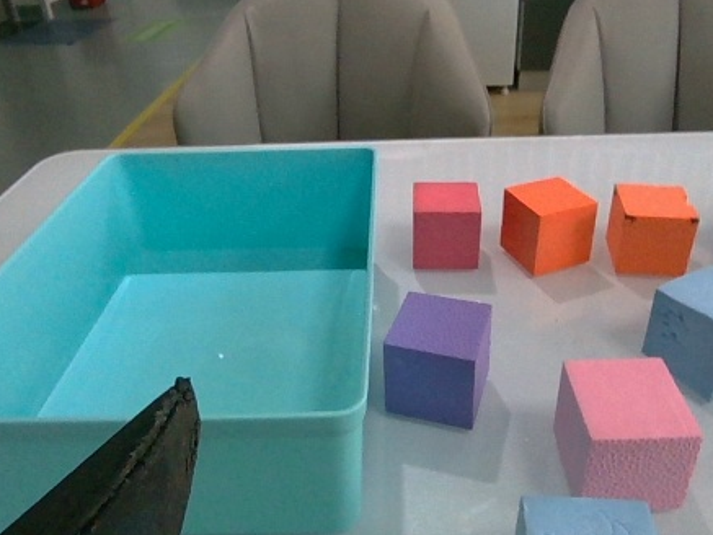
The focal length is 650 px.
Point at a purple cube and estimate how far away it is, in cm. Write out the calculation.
Location: (439, 338)
Opposite edges: (425, 419), (446, 297)
Span in pixels = √((446 - 425)² + (419 - 297)²) = 124 px
Real span ≈ 8.1 cm
Distance from the camera = focal length · real span / span in pixels = 650 · 8.1 / 124 = 42.5 cm
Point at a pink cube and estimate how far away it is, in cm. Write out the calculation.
Location: (446, 207)
Opposite edges: (447, 183), (447, 268)
Span in pixels = 268 - 183 = 85 px
Real span ≈ 7.6 cm
Distance from the camera = focal length · real span / span in pixels = 650 · 7.6 / 85 = 58.1 cm
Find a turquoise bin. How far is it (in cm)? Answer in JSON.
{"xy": [211, 268], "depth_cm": 59.6}
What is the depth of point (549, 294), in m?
0.56
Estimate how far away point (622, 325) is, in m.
0.52
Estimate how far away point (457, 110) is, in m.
0.95
